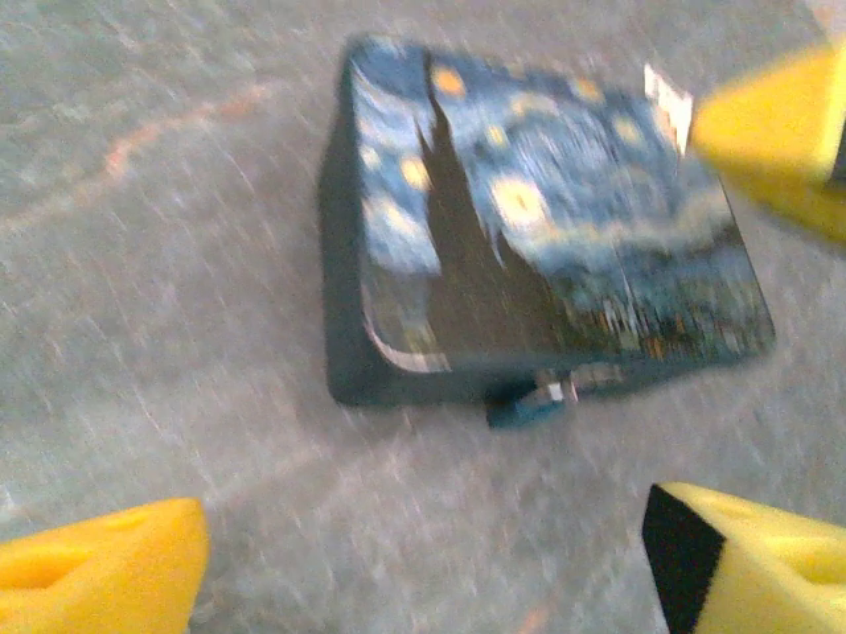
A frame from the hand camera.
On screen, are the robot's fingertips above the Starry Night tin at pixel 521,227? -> No
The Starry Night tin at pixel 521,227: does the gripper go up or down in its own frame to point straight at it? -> Up
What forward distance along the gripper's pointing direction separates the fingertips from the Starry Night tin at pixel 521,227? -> 11.1cm
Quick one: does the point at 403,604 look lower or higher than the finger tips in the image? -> Lower
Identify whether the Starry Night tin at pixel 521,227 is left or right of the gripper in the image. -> Right
